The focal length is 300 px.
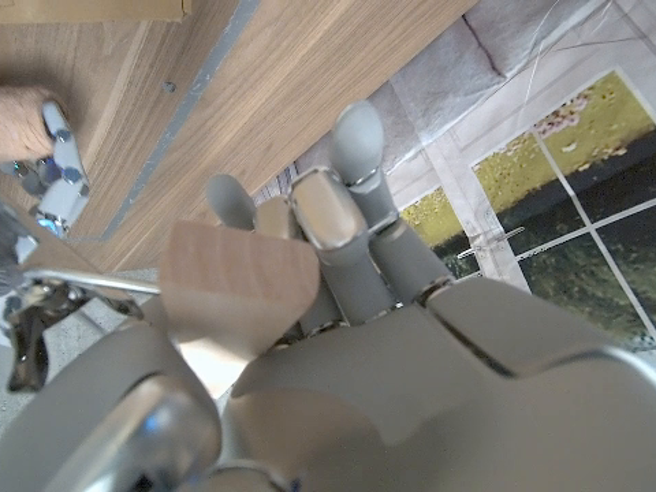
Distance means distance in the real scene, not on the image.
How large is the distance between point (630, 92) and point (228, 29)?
397 mm

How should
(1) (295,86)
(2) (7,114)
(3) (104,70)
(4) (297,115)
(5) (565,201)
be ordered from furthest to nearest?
(4) (297,115) > (1) (295,86) > (5) (565,201) > (3) (104,70) > (2) (7,114)

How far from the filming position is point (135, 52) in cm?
28.0

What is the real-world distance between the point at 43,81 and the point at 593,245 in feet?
1.856

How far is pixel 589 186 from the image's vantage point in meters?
0.355

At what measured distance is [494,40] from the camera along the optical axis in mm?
415

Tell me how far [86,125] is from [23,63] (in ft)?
0.285

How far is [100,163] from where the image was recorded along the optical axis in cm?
39.0

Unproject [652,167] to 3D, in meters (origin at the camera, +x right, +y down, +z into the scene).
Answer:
(0.295, -0.066, 0.324)

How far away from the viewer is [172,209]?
592mm

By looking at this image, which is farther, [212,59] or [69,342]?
[69,342]

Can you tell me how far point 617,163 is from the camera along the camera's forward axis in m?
0.341

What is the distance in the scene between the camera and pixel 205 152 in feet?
1.532

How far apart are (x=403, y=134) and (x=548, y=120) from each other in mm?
173

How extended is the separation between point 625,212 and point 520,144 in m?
0.121

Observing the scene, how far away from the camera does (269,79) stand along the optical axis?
39.1 cm

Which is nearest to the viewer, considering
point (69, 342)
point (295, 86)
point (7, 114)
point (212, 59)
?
point (7, 114)

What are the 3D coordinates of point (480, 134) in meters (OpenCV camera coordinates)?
(0.194, -0.133, 0.430)

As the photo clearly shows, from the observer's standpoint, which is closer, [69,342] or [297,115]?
[297,115]

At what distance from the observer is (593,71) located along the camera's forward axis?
1.163ft

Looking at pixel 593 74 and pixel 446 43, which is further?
pixel 446 43

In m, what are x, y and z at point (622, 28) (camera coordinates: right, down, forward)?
(0.284, -0.196, 0.343)

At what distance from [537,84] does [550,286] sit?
213 millimetres
